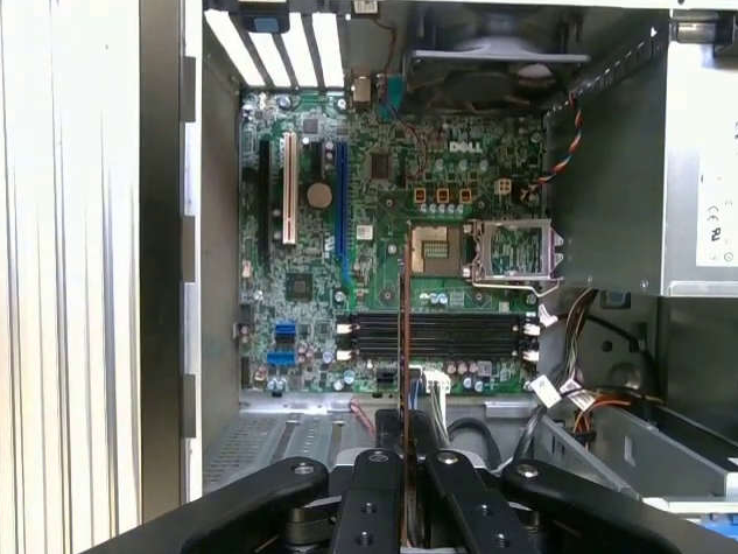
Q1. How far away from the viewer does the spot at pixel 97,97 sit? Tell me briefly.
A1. The depth is 38.0 centimetres.

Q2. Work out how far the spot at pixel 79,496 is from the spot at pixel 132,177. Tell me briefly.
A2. It's about 27.8 centimetres.

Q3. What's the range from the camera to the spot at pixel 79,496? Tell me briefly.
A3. I'd estimate 39.4 centimetres.

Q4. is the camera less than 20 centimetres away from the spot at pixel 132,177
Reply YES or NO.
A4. NO

